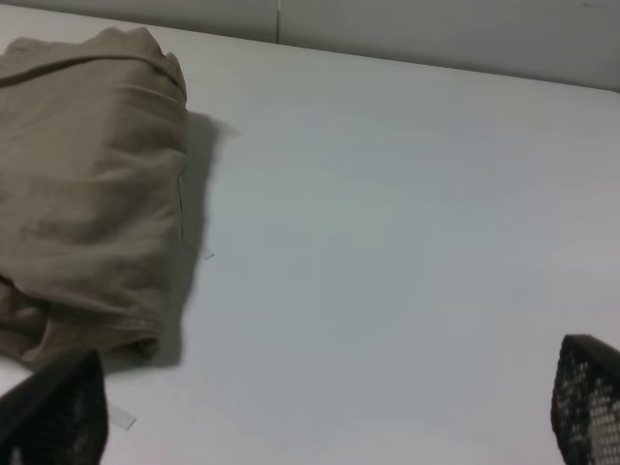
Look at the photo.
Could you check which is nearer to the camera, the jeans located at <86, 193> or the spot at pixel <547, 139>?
The jeans located at <86, 193> is closer to the camera.
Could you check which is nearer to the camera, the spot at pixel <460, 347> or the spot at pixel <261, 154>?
The spot at pixel <460, 347> is closer to the camera.
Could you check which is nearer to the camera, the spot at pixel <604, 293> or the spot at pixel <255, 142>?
The spot at pixel <604, 293> is closer to the camera.
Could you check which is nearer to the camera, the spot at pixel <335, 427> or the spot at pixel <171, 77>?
The spot at pixel <335, 427> is closer to the camera.
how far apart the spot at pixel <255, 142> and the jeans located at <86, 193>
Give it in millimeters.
About 196 millimeters apart.
